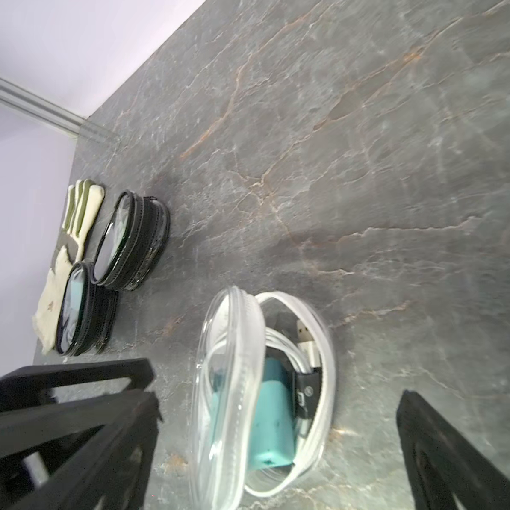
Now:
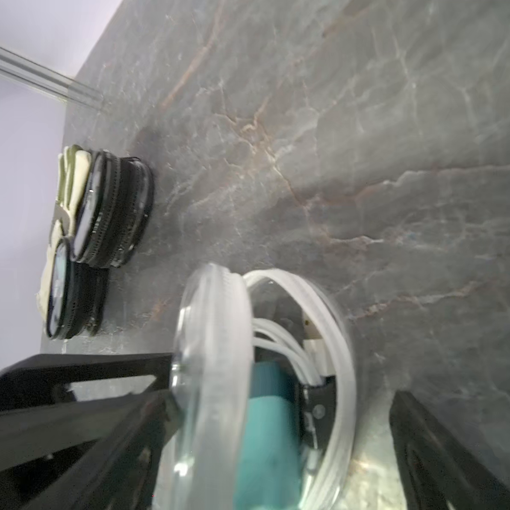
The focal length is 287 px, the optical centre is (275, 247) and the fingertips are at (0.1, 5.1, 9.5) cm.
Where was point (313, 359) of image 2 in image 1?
[305, 355]
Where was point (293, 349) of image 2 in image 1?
[292, 348]
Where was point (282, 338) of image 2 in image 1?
[283, 341]
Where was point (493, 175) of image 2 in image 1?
[418, 234]
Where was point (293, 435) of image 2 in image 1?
[290, 409]
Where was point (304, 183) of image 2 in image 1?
[299, 230]
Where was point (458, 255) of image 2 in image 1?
[400, 283]
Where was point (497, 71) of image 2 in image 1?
[420, 171]
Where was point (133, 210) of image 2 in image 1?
[152, 241]
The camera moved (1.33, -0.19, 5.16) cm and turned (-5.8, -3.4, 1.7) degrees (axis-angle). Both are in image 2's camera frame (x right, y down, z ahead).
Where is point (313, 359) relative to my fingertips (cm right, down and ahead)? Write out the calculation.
Same point in image 1: (305, 355)
Lens distortion: small
Without the rotation = (305, 355) rotated by (5.8, 3.4, -1.7) degrees = (324, 323)
Parallax in y = 323 - 359 = -36 px
Pixels from centre = 323 - 247 = 76 px
Depth = (focal length * move down - pixels from centre * move ahead) / parallax = (287 * (-0.19) - 76 * 5.16) / (-36) = (-54.53 - 392.16) / (-36) = -446.69 / (-36) = 12.4 cm
Right of the camera ~ 1.6 cm
Down from the camera ~ 4.5 cm
Offset = (right, down, depth) - fingertips = (1.6, 4.5, 12.4) - (0.1, 5.1, 9.5) = (1.5, -0.6, 2.9) cm
Between the fingers? no
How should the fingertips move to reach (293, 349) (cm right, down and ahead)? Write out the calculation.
Same point in image 1: (292, 348)
Lens distortion: small
Without the rotation = (292, 348) rotated by (5.8, 3.4, -1.7) degrees = (311, 316)
Parallax in y = 316 - 349 = -33 px
Pixels from centre = 316 - 247 = 69 px
Depth = (focal length * move down - pixels from centre * move ahead) / parallax = (287 * (-0.19) - 69 * 5.16) / (-33) = (-54.53 - 356.04) / (-33) = -410.57 / (-33) = 12.4 cm
Right of the camera ~ 0.8 cm
Down from the camera ~ 4.1 cm
Offset = (right, down, depth) - fingertips = (0.8, 4.1, 12.4) - (0.1, 5.1, 9.5) = (0.7, -1.0, 2.9) cm
Between the fingers? no
